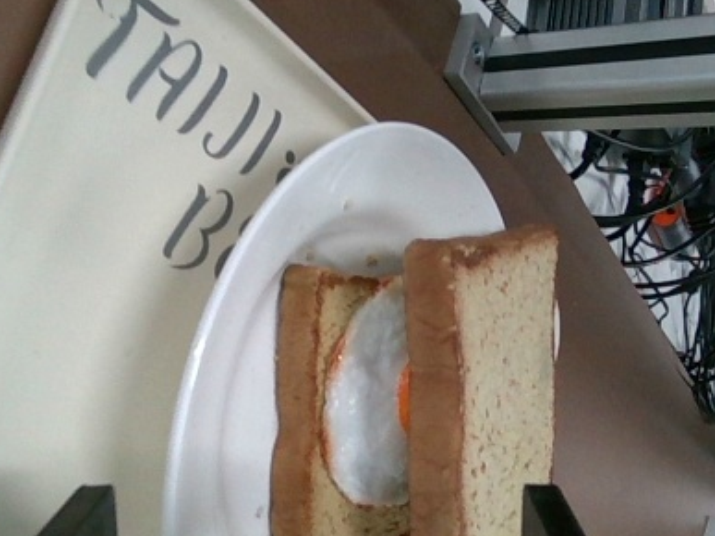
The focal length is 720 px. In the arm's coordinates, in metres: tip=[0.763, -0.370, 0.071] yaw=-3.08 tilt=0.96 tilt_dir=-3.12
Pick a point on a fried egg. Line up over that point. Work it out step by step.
Fried egg: at (366, 400)
Where the gripper would land: (124, 435)
Offset right in the picture: about 0.083 m
Offset up in the picture: about -0.010 m, after correcting for the viewing angle (in raw pixels, the point is above the landing spot)
Picture right, in the arm's axes = (cos(yaw), sin(yaw)) = (cos(-3.08), sin(-3.08)) = (-0.998, -0.062)
Picture up, in the arm's axes = (-sin(yaw), cos(yaw)) = (0.062, -0.998)
Move = offset right * picture right + offset up * picture up = 0.083 * (-0.998, -0.062) + (-0.010) * (0.062, -0.998) = (-0.083, 0.005) m
Goal = tip + move = (0.763, -0.370) + (-0.083, 0.005) = (0.680, -0.365) m
Length of the move = sqrt((-0.083)^2 + 0.005^2) = 0.083 m
Lined up before the move (within 0.02 m)? 0.083 >= 0.02, so no
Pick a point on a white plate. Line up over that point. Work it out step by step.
White plate: at (387, 185)
Where the gripper would land: (124, 435)
Offset right in the picture: about 0.115 m
Offset up in the picture: about 0.065 m
Picture right, in the arm's axes = (cos(yaw), sin(yaw)) = (cos(-3.08), sin(-3.08)) = (-0.998, -0.062)
Picture up, in the arm's axes = (-sin(yaw), cos(yaw)) = (0.062, -0.998)
Move = offset right * picture right + offset up * picture up = 0.115 * (-0.998, -0.062) + 0.065 * (0.062, -0.998) = (-0.111, -0.072) m
Goal = tip + move = (0.763, -0.370) + (-0.111, -0.072) = (0.652, -0.442) m
Length of the move = sqrt((-0.111)^2 + (-0.072)^2) = 0.132 m
Lined up before the move (within 0.02 m)? 0.132 >= 0.02, so no
